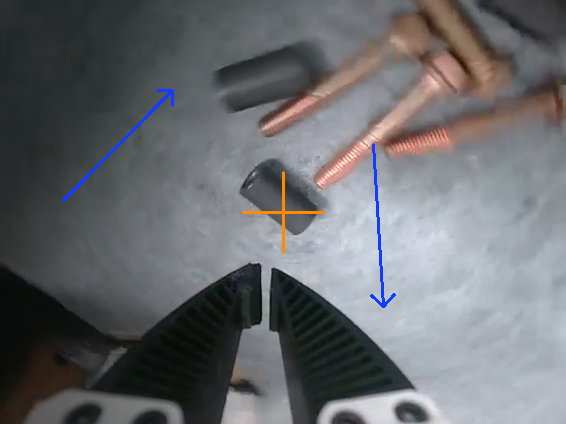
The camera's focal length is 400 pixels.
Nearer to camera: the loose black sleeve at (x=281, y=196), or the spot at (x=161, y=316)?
the loose black sleeve at (x=281, y=196)
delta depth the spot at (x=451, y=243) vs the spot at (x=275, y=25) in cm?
4.9 cm
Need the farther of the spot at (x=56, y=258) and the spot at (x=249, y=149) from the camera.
the spot at (x=56, y=258)
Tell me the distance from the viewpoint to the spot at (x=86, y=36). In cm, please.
16.1 cm
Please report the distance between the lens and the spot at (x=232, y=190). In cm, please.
19.5 cm
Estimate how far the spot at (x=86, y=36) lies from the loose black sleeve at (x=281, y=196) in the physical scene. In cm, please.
10.2 cm
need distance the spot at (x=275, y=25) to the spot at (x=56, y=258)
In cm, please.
17.1 cm
